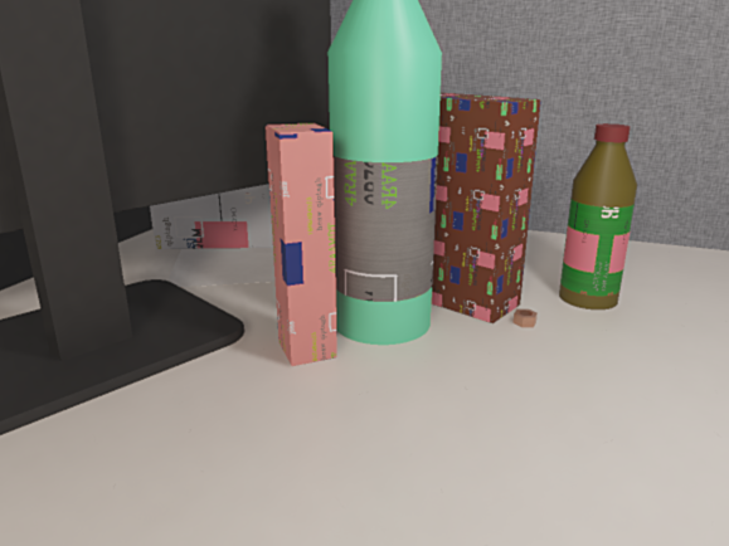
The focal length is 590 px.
How far is the bottle at pixel (599,223) beyond the monitor at pixel (30,155) as seen from the camera? Roughly is fine.

12 cm

Can you tell how far the box at pixel (304,239) is from the camera? Roughly is fine.

43 cm

What's the depth of the spot at pixel (526,157) in this frame? Roughly is fine.

50 cm

distance from camera to the spot at pixel (680,360)? Roughly is fine.

47 cm

